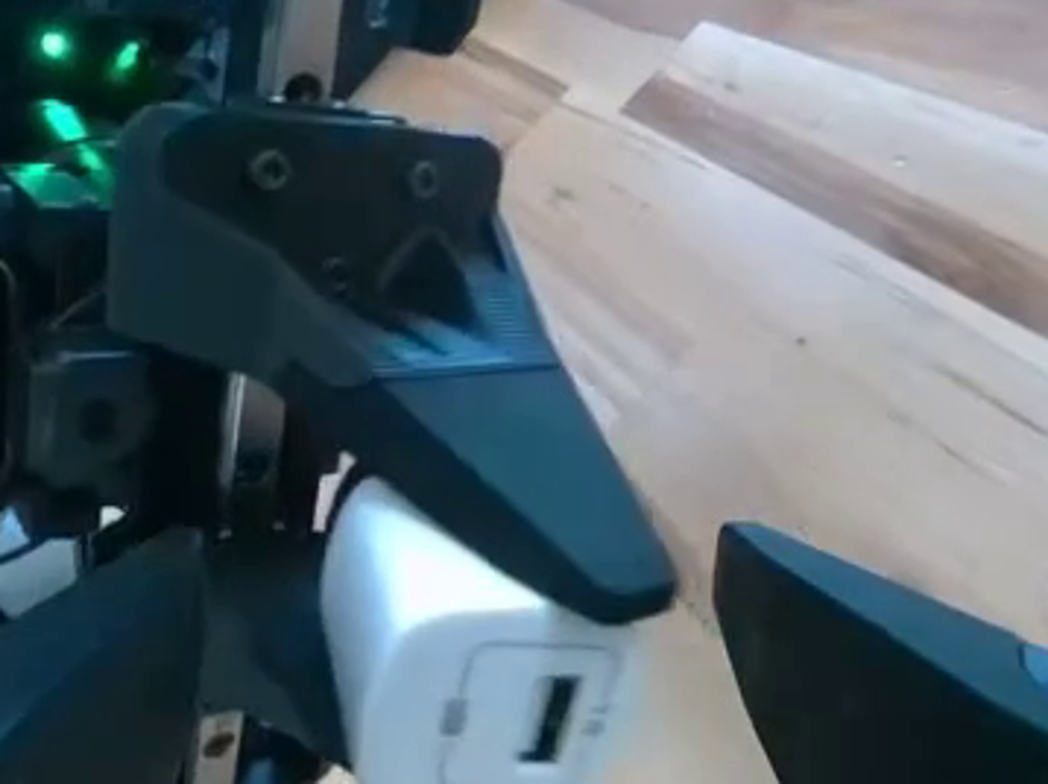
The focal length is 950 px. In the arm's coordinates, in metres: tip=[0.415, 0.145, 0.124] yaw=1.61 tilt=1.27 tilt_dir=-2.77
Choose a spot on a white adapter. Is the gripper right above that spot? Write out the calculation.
White adapter: at (484, 680)
Going straight down, the gripper lands at: (483, 559)
Gap right in the picture ~ 0.001 m
Gap up in the picture ~ -0.017 m
Picture right, in the arm's axes = (cos(yaw), sin(yaw)) = (cos(1.61), sin(1.61)) = (-0.039, 0.999)
Picture up, in the arm's axes = (-sin(yaw), cos(yaw)) = (-0.999, -0.039)
Move = gap right * picture right + gap up * picture up = 0.001 * (-0.039, 0.999) + (-0.017) * (-0.999, -0.039) = (0.017, 0.002) m
Goal = tip + move = (0.415, 0.145) + (0.017, 0.002) = (0.432, 0.147) m
Distance to move = sqrt(0.017**2 + 0.002**2) = 0.017 m
Lined up (within 0.02 m)? 0.017 < 0.02, so yes
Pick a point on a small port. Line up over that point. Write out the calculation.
Small port: at (563, 686)
Going straight down, the gripper lands at: (483, 559)
Gap right in the picture ~ 0.006 m
Gap up in the picture ~ -0.017 m
Picture right, in the arm's axes = (cos(yaw), sin(yaw)) = (cos(1.61), sin(1.61)) = (-0.039, 0.999)
Picture up, in the arm's axes = (-sin(yaw), cos(yaw)) = (-0.999, -0.039)
Move = gap right * picture right + gap up * picture up = 0.006 * (-0.039, 0.999) + (-0.017) * (-0.999, -0.039) = (0.017, 0.007) m
Goal = tip + move = (0.415, 0.145) + (0.017, 0.007) = (0.432, 0.152) m
Distance to move = sqrt(0.017**2 + 0.007**2) = 0.018 m
Lined up before moving (within 0.02 m)? 0.018 < 0.02, so yes
